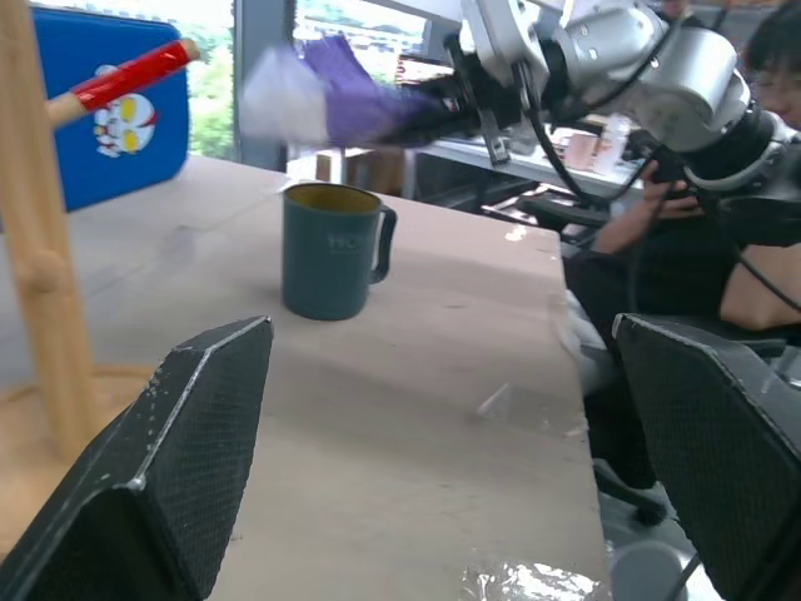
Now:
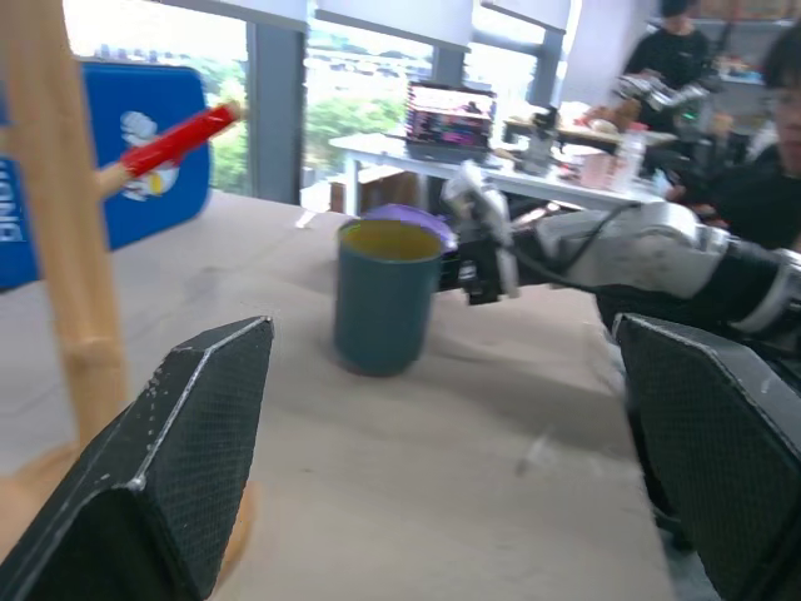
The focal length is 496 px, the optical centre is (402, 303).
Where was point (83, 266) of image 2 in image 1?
[34, 191]
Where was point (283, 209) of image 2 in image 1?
[262, 174]
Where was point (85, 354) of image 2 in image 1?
[36, 278]
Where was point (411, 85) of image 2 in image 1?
[401, 59]
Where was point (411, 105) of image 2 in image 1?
[401, 79]
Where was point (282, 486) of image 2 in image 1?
hidden
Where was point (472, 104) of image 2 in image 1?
hidden
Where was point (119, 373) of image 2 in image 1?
[73, 301]
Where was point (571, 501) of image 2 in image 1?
[516, 449]
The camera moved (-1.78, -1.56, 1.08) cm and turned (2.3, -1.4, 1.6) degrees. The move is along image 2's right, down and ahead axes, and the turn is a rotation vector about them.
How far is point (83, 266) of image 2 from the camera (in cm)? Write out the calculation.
Same point in image 1: (34, 191)
Lens distortion: small
Corrected for the turn = (34, 191) rotated by (-2.3, 1.4, -1.6) degrees = (53, 223)
Disparity in y = 223 - 266 = -43 px
Pixels from centre = 223 - 303 = -80 px
Depth = (focal length · move down - pixels from centre · move ahead) / disparity = (496 · (-1.56) - (-80) · 1.08) / (-43) = (-773.76 - (-86.4)) / (-43) = -687.36 / (-43) = 16.0 cm
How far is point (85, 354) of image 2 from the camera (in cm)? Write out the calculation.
Same point in image 1: (36, 278)
Lens distortion: small
Corrected for the turn = (36, 278) rotated by (-2.3, 1.4, -1.6) degrees = (54, 308)
Disparity in y = 308 - 354 = -46 px
Pixels from centre = 308 - 303 = 5 px
Depth = (focal length · move down - pixels from centre · move ahead) / disparity = (496 · (-1.56) - 5 · 1.08) / (-46) = (-773.76 - 5.4) / (-46) = -779.16 / (-46) = 16.9 cm
